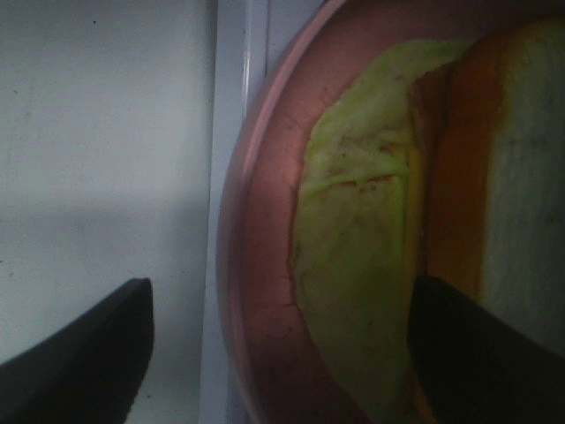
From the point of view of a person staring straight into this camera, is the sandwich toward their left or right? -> left
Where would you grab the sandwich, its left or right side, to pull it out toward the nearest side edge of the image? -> right
